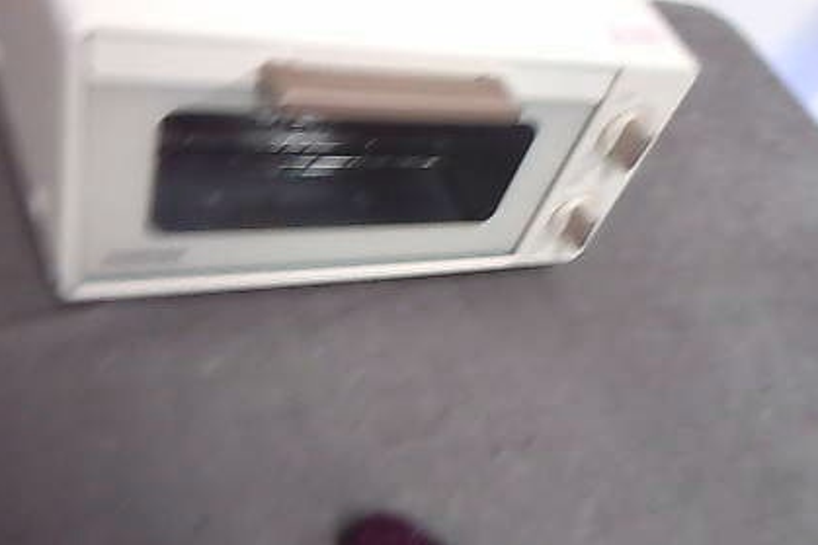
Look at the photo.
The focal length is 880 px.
how long the beige door handle at (297,90) is?
133 mm
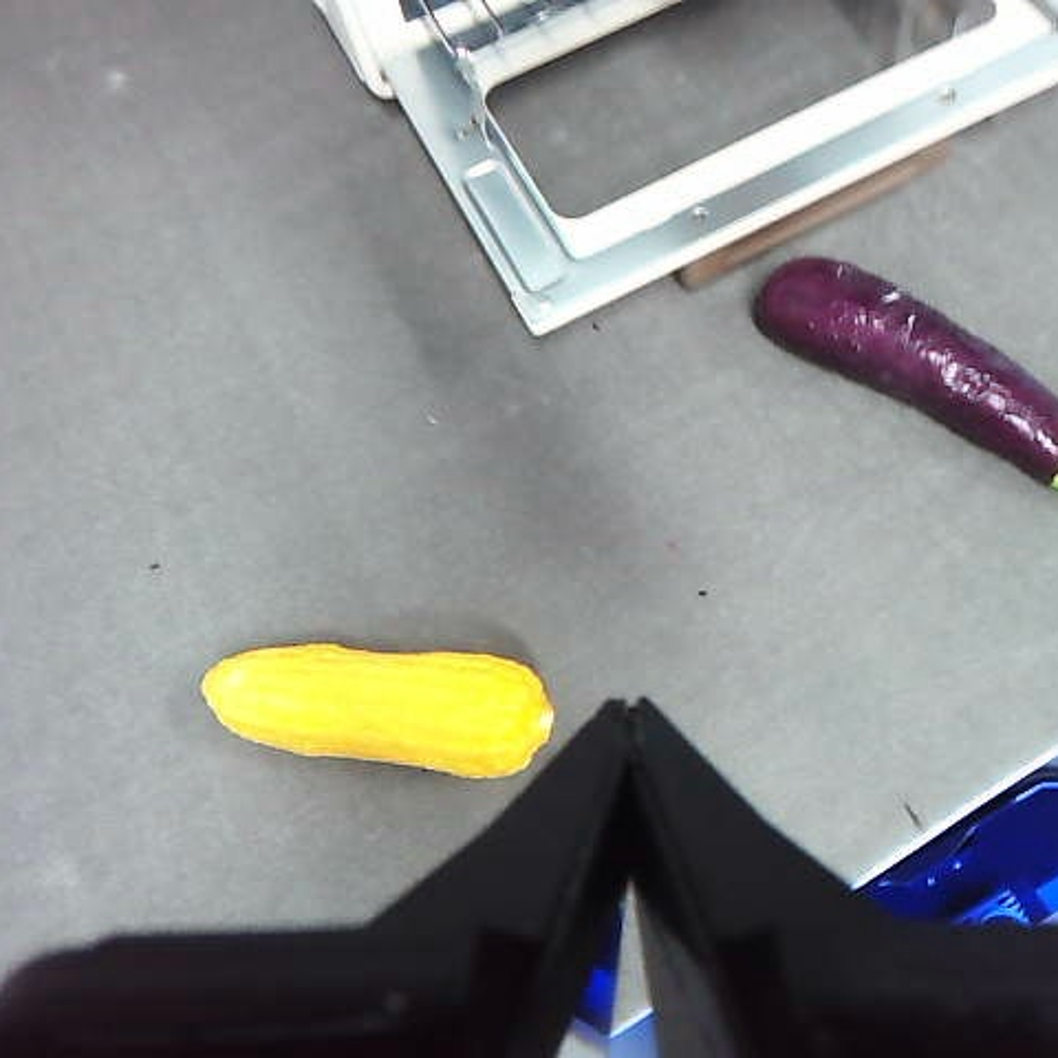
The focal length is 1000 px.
how long the yellow corn cob at (461,715) is?
134 mm
